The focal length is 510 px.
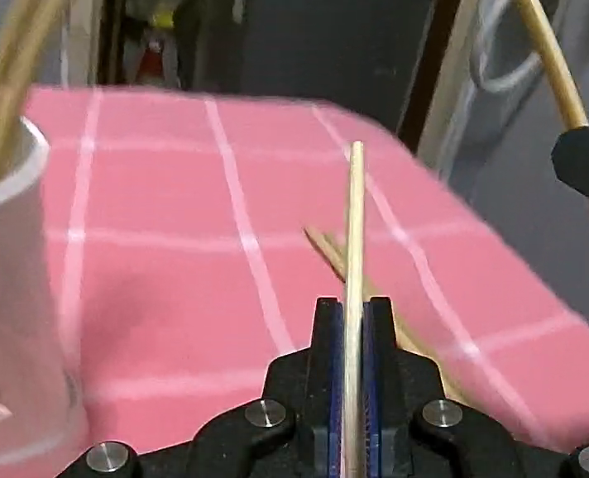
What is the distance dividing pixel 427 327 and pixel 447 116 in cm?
80.0

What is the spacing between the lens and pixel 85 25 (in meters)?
0.70

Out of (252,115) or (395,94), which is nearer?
(252,115)

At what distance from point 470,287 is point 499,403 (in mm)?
98

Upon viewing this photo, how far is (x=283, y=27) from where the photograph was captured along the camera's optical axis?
1.13m

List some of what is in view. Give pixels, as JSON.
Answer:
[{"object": "thin wooden chopstick", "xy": [354, 222]}]

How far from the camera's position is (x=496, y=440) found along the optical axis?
7.2 centimetres

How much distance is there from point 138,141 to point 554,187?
78.0cm

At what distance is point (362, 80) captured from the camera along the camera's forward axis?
129.7 cm

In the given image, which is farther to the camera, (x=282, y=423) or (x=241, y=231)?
(x=241, y=231)

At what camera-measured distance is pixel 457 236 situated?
14.44 inches

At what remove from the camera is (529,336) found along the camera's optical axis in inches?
11.53

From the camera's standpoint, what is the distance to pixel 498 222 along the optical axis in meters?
1.02

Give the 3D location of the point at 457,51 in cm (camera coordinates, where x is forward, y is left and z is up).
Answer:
(92.1, -32.2, 36.9)

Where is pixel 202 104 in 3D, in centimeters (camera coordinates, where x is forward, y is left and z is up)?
(46.1, 8.8, 12.4)

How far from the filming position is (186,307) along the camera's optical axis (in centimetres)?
26.7

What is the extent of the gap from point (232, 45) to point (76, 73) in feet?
1.85

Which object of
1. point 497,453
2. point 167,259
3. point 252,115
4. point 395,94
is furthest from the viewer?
point 395,94
